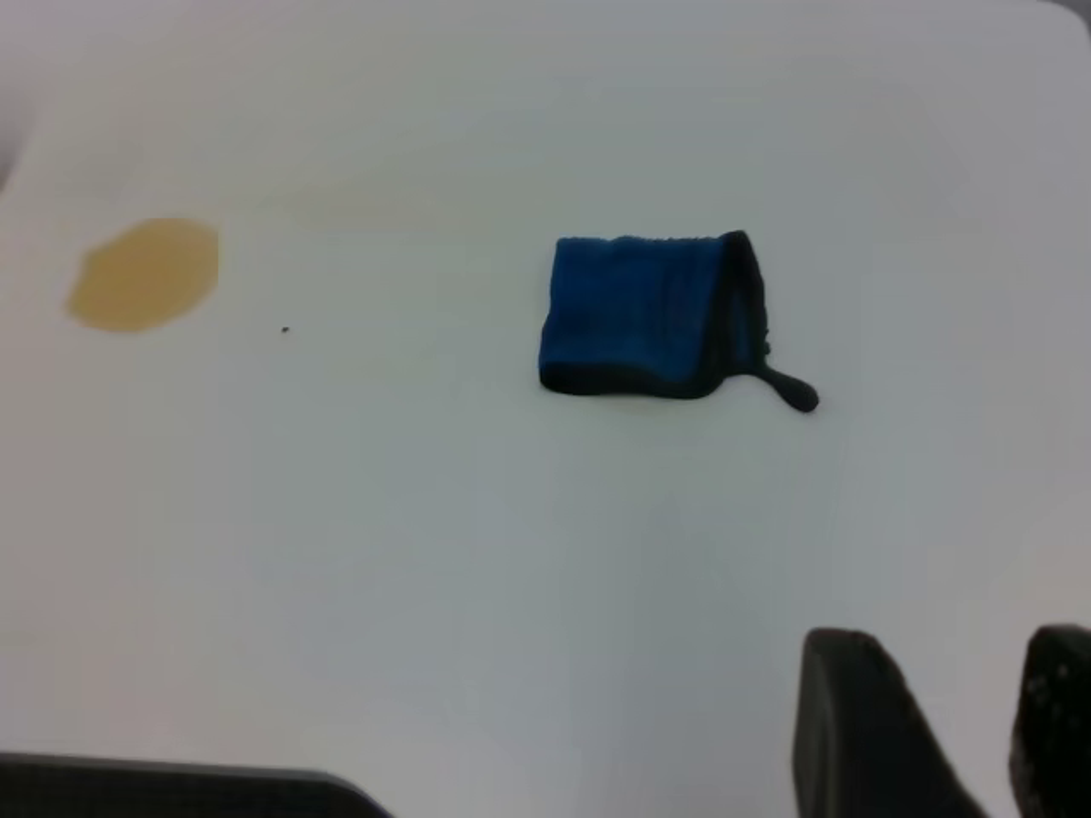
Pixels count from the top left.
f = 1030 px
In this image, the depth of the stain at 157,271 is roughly 508 mm.
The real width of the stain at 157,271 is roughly 67 mm.
